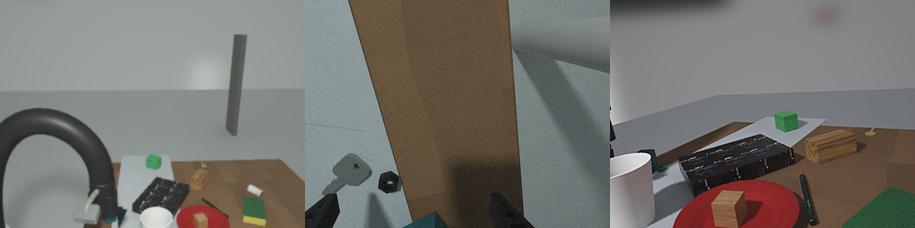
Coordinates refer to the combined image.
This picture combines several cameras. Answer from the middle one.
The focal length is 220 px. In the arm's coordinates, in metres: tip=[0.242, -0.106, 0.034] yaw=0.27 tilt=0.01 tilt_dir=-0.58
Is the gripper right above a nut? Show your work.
Nut: pixel (387, 186)
Going straight down, the gripper lands at: (418, 162)
Error right in the image ≈ -0.022 m
Error up in the image ≈ -0.017 m
Image right, in the arm's axes = (cos(yaw), sin(yaw)) = (cos(0.27), sin(0.27)) = (0.964, 0.267)
Image up, in the arm's axes = (-sin(yaw), cos(yaw)) = (-0.267, 0.964)
Move = error right × image right + error up × image up = -0.022 × (0.964, 0.267) + (-0.017) × (-0.267, 0.964) = (-0.017, -0.022) m
New position = tip + move = (0.242, -0.106) + (-0.017, -0.022) = (0.225, -0.128) m
Distance to move = √((-0.017)² + (-0.022)²) = 0.028 m
Lined up (within 0.02 m)? 0.028 ≥ 0.02, so no
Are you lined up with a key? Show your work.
Key: pixel (348, 172)
Going straight down, the gripper lands at: (418, 162)
Error right in the image ≈ -0.048 m
Error up in the image ≈ -0.004 m
Image right, in the arm's axes = (cos(yaw), sin(yaw)) = (cos(0.27), sin(0.27)) = (0.964, 0.267)
Image up, in the arm's axes = (-sin(yaw), cos(yaw)) = (-0.267, 0.964)
Move = error right × image right + error up × image up = -0.048 × (0.964, 0.267) + (-0.004) × (-0.267, 0.964) = (-0.045, -0.017) m
New position = tip + move = (0.242, -0.106) + (-0.045, -0.017) = (0.197, -0.123) m
Distance to move = √((-0.045)² + (-0.017)²) = 0.048 m
Lined up (within 0.02 m)? 0.048 ≥ 0.02, so no
